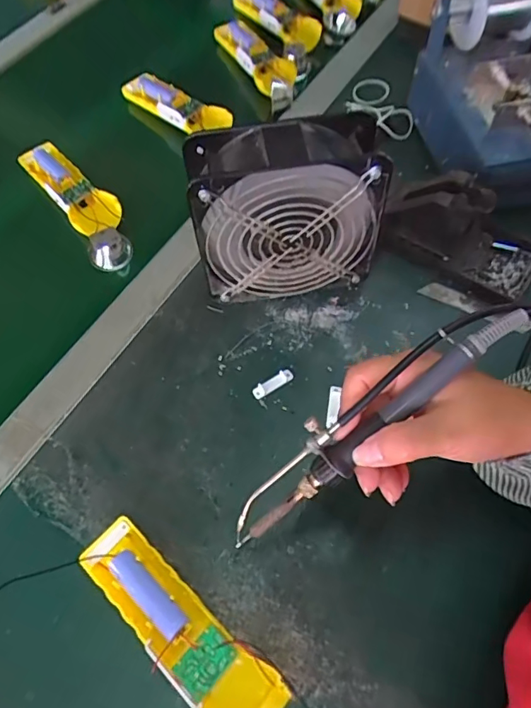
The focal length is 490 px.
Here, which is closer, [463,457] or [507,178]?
[463,457]

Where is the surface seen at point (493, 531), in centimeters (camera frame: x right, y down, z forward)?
(15.9, 12.4, 34.4)

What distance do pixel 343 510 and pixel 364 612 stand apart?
0.224ft

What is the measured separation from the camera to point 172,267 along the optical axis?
478 millimetres

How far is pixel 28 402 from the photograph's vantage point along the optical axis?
421mm

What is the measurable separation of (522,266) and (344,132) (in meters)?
0.220

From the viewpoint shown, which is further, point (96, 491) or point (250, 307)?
point (250, 307)

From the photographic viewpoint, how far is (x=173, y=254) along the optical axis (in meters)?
0.475

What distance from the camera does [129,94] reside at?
0.634 metres

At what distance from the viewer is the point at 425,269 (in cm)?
47.1

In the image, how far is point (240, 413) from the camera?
0.414 metres

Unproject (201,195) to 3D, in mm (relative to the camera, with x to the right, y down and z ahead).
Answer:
(-45, -111, 346)

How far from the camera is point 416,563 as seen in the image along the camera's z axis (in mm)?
348

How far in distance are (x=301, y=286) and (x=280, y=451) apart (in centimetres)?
15.3

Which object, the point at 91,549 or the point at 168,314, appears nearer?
the point at 91,549

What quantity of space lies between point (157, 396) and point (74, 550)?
133 mm

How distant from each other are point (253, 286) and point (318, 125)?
0.142 meters

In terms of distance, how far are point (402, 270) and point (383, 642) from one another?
0.314m

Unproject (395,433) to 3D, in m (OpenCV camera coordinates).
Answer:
(0.071, 0.043, 0.271)

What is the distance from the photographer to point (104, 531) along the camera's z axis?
14.44 inches

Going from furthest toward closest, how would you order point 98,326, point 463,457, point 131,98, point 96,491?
point 131,98 → point 98,326 → point 96,491 → point 463,457

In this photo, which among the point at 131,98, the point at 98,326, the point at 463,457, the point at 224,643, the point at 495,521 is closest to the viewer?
the point at 463,457

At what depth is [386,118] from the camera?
612mm
